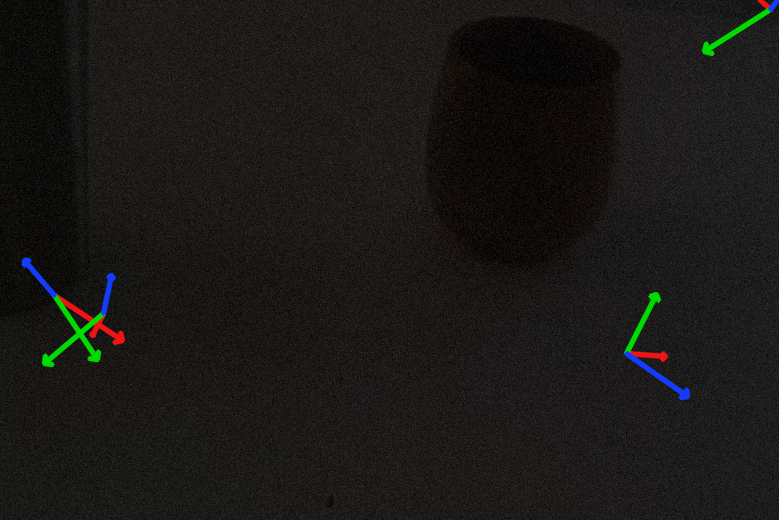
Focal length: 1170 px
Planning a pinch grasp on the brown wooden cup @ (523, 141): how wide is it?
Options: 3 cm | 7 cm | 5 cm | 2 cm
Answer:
7 cm
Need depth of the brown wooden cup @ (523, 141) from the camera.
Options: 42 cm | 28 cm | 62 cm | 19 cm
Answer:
42 cm
